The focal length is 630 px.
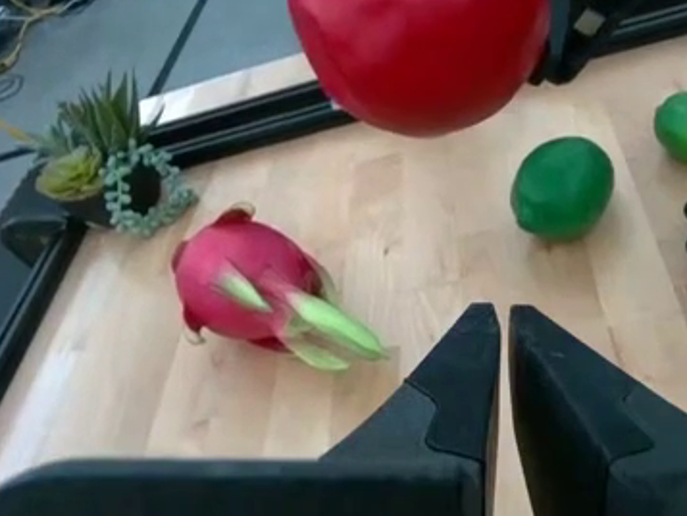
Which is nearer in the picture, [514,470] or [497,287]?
[514,470]

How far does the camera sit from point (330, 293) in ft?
1.438

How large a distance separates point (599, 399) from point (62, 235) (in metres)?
0.674

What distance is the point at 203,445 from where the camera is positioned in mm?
448

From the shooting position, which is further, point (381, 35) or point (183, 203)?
point (183, 203)

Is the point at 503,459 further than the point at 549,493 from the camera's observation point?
Yes

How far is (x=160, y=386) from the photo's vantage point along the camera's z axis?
0.503 m

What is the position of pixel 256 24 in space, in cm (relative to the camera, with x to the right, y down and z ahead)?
(-41.1, -114.1, 308.8)

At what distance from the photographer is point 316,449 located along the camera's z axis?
409 mm

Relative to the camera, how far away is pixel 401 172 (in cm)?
55.9

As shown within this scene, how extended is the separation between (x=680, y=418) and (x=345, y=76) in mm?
108

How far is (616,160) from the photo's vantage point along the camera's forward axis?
0.464 meters

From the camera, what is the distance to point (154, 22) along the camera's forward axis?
11.856ft

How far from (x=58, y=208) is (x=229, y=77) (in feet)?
0.860

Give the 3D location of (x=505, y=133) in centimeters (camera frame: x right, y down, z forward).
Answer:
(14.4, -11.1, 53.9)

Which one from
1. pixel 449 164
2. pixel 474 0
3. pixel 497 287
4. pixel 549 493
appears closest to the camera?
pixel 549 493

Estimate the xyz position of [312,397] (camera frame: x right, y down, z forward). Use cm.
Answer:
(-1.9, 9.5, 43.7)

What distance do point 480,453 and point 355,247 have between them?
18.02 inches

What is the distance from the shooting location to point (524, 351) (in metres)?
0.087

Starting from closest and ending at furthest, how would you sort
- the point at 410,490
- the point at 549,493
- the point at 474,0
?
the point at 410,490, the point at 549,493, the point at 474,0

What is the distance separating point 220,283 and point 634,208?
29.3 centimetres

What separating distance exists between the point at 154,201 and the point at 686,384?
0.503 m

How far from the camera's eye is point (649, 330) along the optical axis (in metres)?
0.361
